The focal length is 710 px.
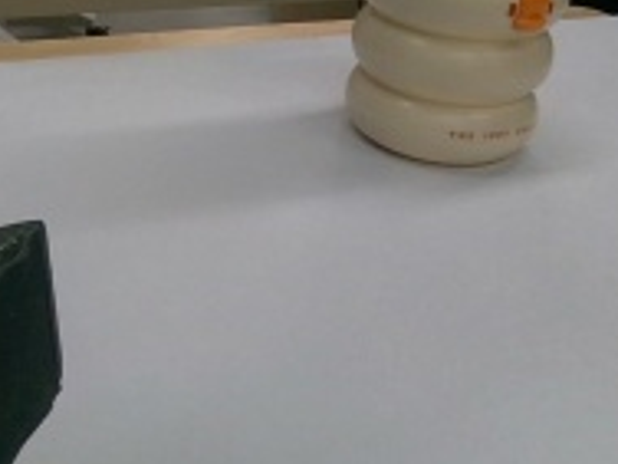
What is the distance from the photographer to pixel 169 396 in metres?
0.210

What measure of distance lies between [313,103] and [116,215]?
0.161m

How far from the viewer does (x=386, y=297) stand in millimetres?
262

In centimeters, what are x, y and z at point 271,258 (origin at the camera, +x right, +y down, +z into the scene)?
(-1.4, 1.0, 27.5)

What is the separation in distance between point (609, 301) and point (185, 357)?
6.37 inches

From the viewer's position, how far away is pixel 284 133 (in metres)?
0.372

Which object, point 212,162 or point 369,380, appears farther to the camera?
point 212,162

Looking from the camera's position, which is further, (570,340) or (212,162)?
(212,162)

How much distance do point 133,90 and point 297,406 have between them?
0.249 metres

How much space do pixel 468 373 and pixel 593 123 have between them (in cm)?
25.6

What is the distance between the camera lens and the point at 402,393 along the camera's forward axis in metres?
0.221

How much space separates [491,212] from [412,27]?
0.092 meters

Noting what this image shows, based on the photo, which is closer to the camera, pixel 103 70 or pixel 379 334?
pixel 379 334

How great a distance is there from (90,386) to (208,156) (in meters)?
0.156

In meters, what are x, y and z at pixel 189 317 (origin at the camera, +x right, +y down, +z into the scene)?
(-0.040, 0.029, 0.241)

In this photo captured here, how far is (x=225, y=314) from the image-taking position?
24.4cm

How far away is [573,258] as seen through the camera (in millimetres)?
296

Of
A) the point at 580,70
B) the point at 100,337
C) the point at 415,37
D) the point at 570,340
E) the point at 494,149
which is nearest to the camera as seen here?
the point at 100,337

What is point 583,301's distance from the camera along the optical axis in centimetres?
27.1

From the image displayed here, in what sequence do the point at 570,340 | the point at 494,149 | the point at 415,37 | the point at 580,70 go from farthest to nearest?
the point at 580,70
the point at 494,149
the point at 415,37
the point at 570,340

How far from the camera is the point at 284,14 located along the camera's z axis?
66.02 inches

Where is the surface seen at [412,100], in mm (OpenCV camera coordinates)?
(50, -64, 342)

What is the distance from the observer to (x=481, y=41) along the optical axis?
319 mm
